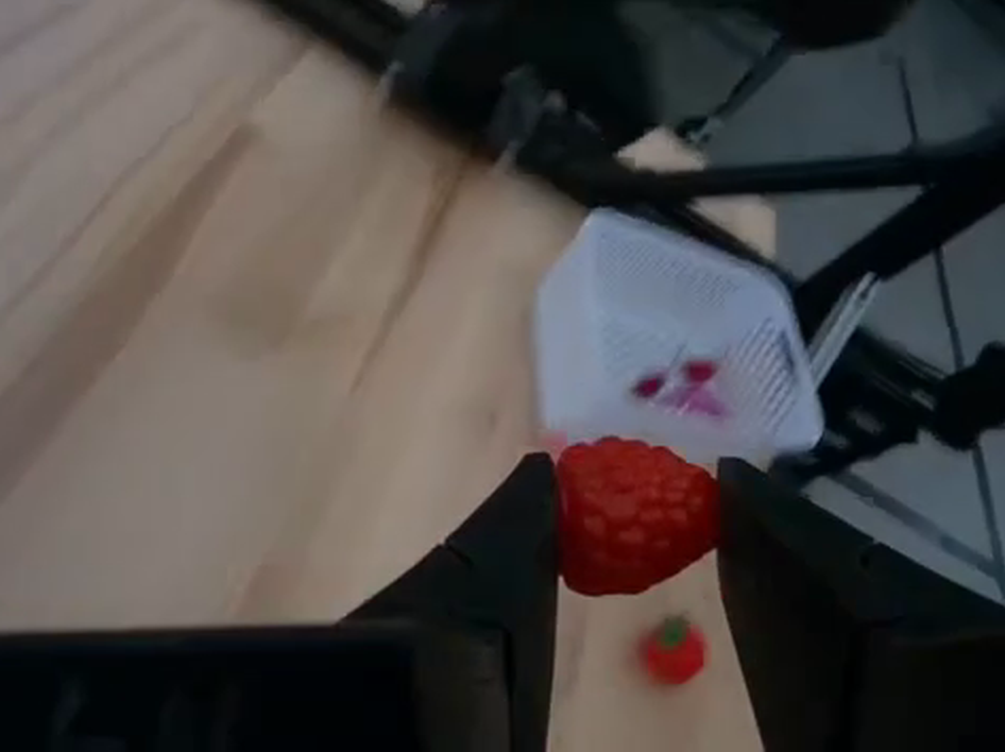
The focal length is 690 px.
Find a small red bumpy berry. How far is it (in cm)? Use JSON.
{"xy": [636, 515], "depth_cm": 9.5}
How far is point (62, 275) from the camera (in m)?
0.35
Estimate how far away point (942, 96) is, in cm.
368.0
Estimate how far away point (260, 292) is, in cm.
40.5
